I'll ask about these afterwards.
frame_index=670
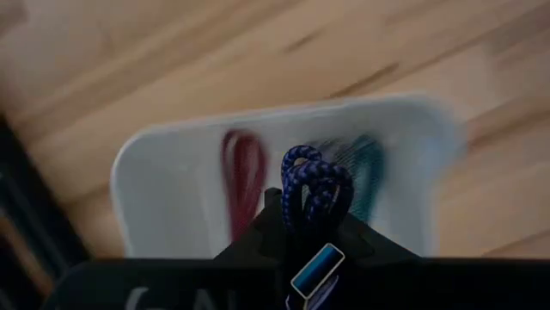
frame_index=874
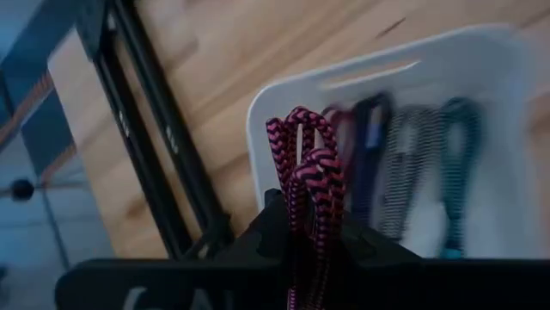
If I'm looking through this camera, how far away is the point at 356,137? Roughly 20.4 cm.
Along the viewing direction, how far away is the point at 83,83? Maybe 34.4 cm.
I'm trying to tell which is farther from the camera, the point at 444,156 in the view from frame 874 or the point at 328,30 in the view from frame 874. The farther one is the point at 328,30 in the view from frame 874.
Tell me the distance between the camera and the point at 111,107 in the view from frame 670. Its depth is about 18.9 cm.
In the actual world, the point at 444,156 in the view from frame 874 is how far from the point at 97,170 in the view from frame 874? About 38.7 cm.
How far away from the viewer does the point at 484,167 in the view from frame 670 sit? The point at 484,167 in the view from frame 670 sits about 18.8 cm away.
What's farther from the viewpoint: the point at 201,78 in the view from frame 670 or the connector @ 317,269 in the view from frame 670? The point at 201,78 in the view from frame 670 is further.
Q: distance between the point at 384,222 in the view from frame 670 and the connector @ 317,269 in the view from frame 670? Close to 13.9 cm.
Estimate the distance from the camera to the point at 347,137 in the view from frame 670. I'd estimate 18.1 cm.
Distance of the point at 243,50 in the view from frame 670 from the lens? 17.9 cm, roughly.
